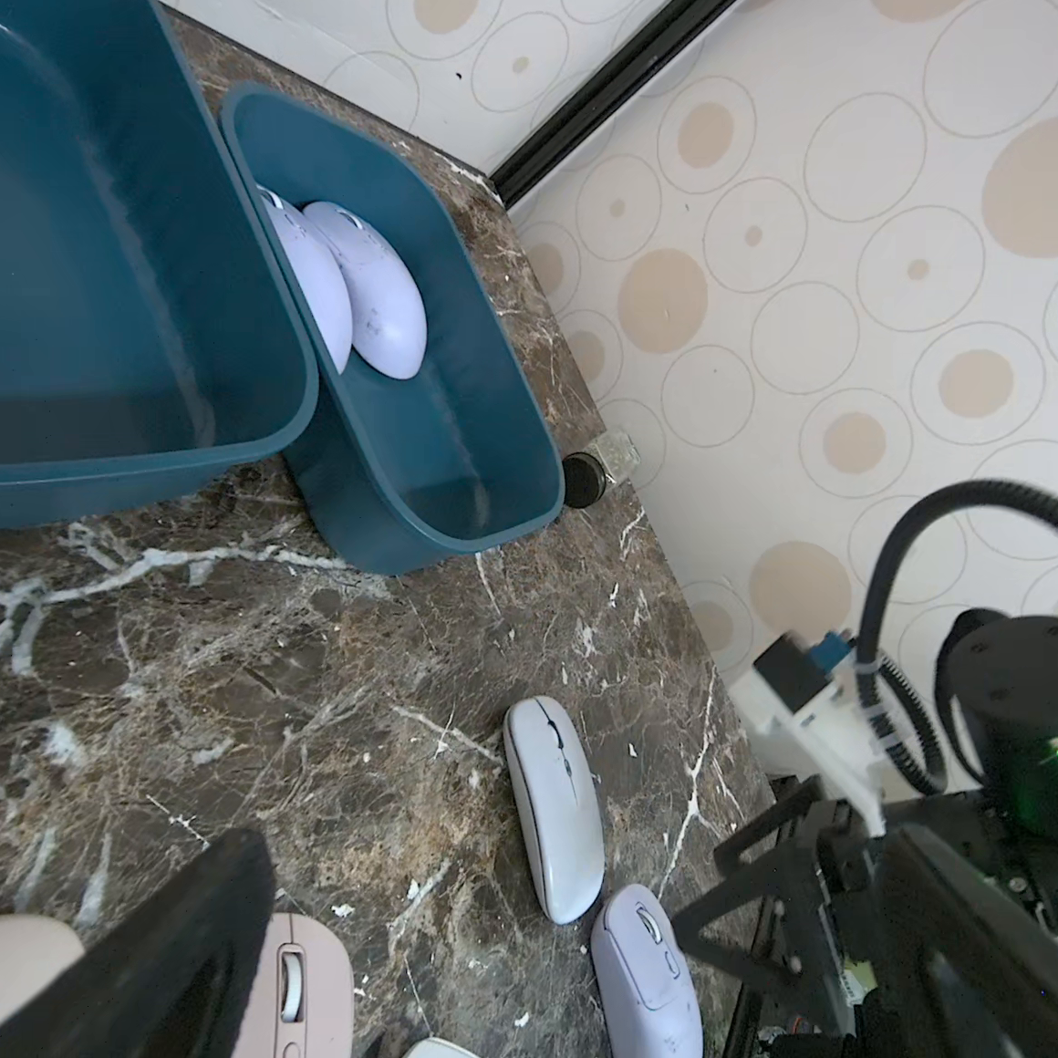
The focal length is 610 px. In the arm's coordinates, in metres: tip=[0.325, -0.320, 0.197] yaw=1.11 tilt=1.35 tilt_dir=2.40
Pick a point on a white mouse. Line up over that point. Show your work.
White mouse: at (548, 762)
Where the gripper would land: (78, 983)
Error right in the image ≈ 0.177 m
Error up in the image ≈ 0.110 m
Image right, in the arm's axes = (cos(yaw), sin(yaw)) = (cos(1.11), sin(1.11)) = (0.445, 0.896)
Image up, in the arm's axes = (-sin(yaw), cos(yaw)) = (-0.896, 0.445)
Move = error right · image right + error up · image up = 0.177 · (0.445, 0.896) + 0.110 · (-0.896, 0.445) = (-0.020, 0.208) m
New position = tip + move = (0.325, -0.320) + (-0.020, 0.208) = (0.305, -0.112) m
Length of the move = √((-0.020)² + 0.208²) = 0.209 m
Already lined up (within 0.02 m)? 0.209 ≥ 0.02, so no
